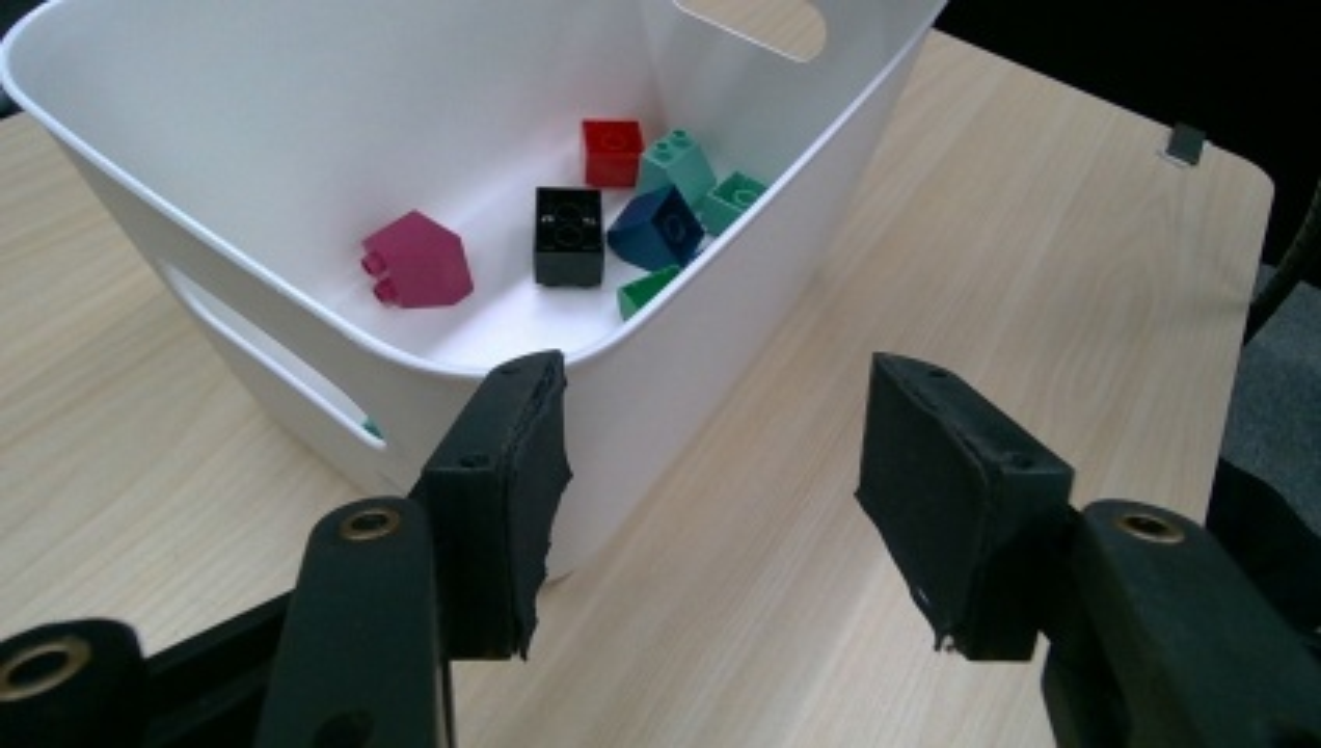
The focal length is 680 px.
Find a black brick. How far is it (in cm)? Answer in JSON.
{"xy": [568, 235], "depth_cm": 31.7}
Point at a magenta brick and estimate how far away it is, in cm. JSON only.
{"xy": [419, 263], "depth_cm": 28.9}
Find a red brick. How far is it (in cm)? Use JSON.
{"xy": [612, 151], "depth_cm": 35.4}
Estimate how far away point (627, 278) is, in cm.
33.2
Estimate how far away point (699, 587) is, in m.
0.25
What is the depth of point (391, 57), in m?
0.27
